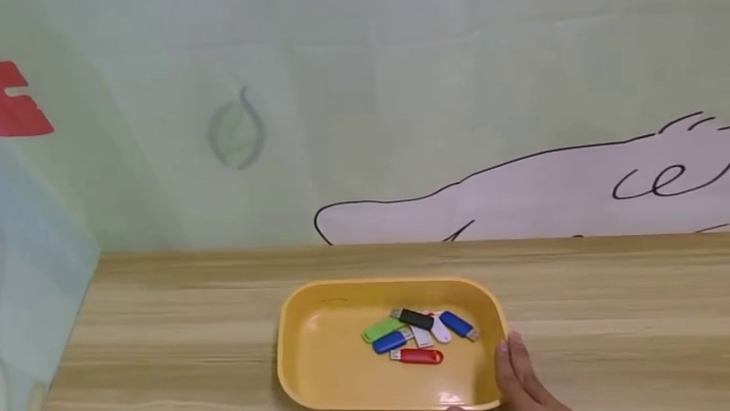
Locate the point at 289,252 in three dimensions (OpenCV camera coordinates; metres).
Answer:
(-0.106, 0.074, 0.694)

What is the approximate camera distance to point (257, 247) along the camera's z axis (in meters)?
0.69

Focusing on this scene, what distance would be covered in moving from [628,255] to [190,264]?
572 millimetres

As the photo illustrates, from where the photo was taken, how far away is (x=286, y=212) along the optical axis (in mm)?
637

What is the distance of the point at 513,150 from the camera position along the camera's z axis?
1.899 feet

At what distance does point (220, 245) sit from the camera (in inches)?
26.91

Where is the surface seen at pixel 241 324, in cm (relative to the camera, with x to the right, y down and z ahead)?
(-15.7, 16.8, 61.5)

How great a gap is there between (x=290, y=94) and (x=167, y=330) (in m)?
0.37

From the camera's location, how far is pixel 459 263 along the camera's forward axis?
672mm

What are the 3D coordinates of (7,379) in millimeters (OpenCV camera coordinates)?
(-381, 207, 472)

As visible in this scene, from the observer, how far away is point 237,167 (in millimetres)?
563

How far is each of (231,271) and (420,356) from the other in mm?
277

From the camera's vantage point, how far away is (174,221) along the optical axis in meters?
0.63

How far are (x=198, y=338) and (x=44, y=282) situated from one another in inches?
7.98

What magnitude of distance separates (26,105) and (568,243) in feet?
2.21

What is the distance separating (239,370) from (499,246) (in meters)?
0.38

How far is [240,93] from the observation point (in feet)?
1.60

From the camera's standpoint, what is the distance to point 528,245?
70.1cm
